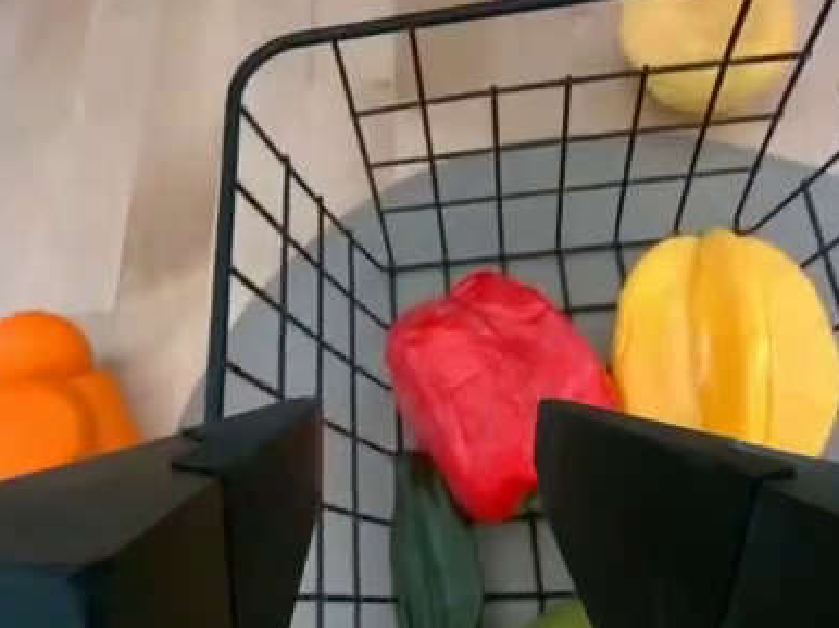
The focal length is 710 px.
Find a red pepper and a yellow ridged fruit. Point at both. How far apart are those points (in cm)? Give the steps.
Red pepper: at (490, 353), depth: about 23.3 cm
Yellow ridged fruit: at (727, 355), depth: about 22.8 cm
Offset in the image plane: about 7.7 cm
Depth offset = 23.3 - 22.8 = 0.5 cm
Distance = sqrt(offset in the image plane^2 + depth offset^2) = sqrt(7.7^2 + 0.5^2) = 7.7 cm
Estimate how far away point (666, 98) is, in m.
0.325
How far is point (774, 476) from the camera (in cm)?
6.2
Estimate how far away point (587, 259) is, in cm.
31.6
